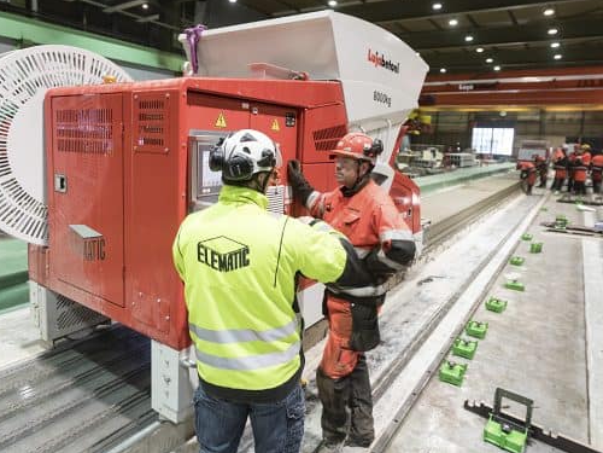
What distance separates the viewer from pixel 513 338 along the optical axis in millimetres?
3644

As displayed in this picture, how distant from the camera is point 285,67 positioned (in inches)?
112

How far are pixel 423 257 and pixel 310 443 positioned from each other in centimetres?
395

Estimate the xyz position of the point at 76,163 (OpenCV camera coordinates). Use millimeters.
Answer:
(-1192, -333, 2310)

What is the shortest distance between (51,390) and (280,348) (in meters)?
1.57

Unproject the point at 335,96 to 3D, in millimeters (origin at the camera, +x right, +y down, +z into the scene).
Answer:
(213, -813, 2738)

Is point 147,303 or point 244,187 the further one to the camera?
point 147,303

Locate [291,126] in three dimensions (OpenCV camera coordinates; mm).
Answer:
(-59, -568, 2487)

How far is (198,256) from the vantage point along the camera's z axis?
1.36 m

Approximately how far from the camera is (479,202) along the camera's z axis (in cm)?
917

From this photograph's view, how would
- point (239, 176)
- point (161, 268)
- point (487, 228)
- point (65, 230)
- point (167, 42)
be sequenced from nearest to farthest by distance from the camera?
point (239, 176), point (161, 268), point (65, 230), point (487, 228), point (167, 42)

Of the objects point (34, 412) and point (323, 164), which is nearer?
point (34, 412)

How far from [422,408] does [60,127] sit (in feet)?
8.58

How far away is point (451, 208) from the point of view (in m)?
7.77

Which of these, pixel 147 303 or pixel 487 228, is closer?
pixel 147 303

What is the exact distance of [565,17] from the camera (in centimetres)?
1505

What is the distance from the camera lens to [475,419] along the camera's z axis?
2527 mm

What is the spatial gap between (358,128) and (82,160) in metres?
1.75

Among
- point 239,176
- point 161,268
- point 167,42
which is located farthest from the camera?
point 167,42

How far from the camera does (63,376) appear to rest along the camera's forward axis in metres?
2.38

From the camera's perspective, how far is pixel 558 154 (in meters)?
15.4

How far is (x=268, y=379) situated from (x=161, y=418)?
3.31ft

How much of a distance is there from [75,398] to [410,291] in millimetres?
3361
